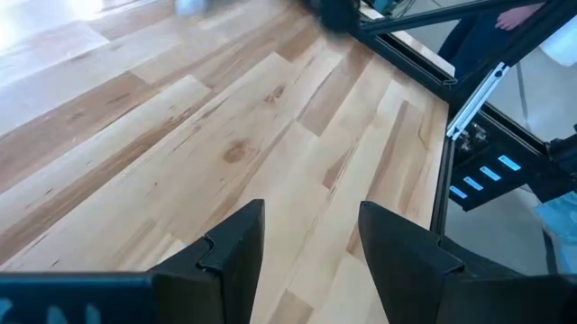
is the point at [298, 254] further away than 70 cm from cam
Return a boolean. false
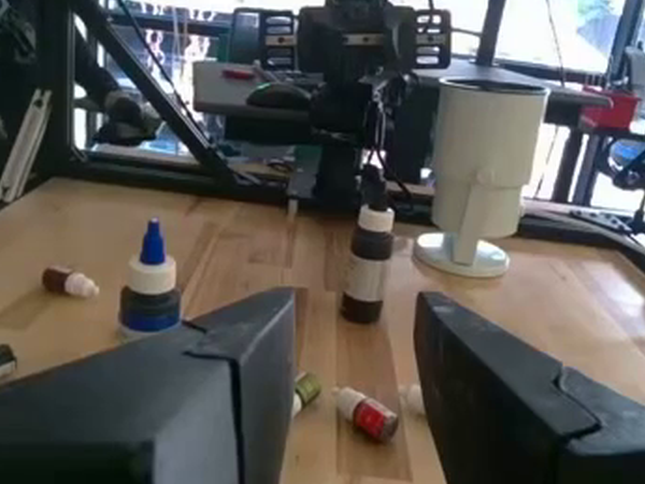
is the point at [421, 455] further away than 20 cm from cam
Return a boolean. true
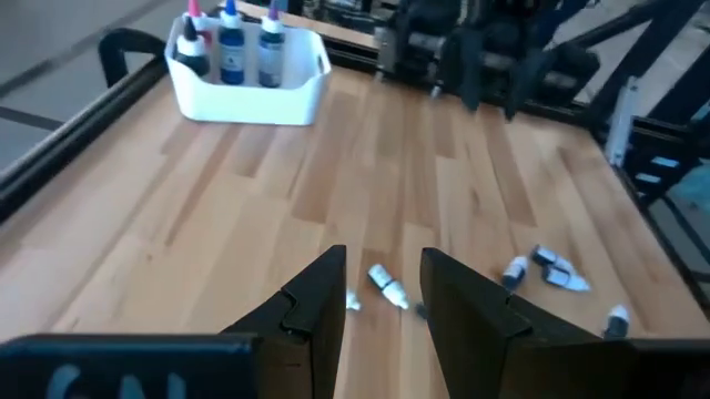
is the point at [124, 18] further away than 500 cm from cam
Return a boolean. false
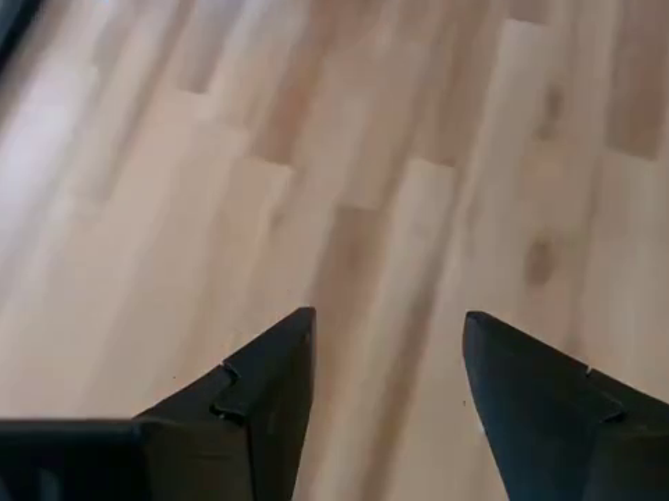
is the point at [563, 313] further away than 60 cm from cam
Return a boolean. false
